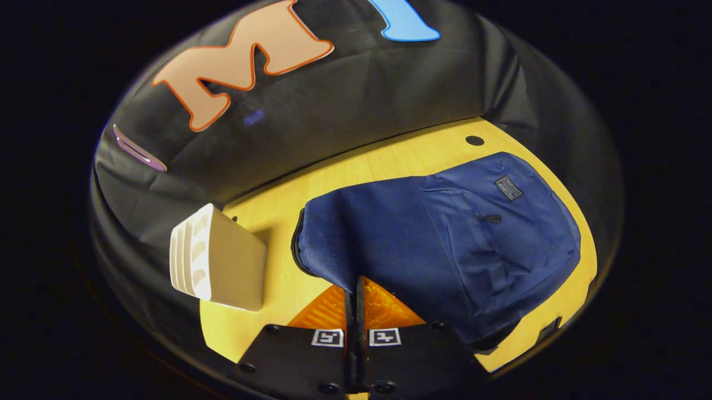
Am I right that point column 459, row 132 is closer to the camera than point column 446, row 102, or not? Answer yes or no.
no
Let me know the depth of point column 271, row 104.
It's roughly 28.6 centimeters from the lens.
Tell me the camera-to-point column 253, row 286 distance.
The depth is 26.7 centimeters.
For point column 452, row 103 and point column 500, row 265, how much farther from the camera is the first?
My estimate is 23.0 centimeters.
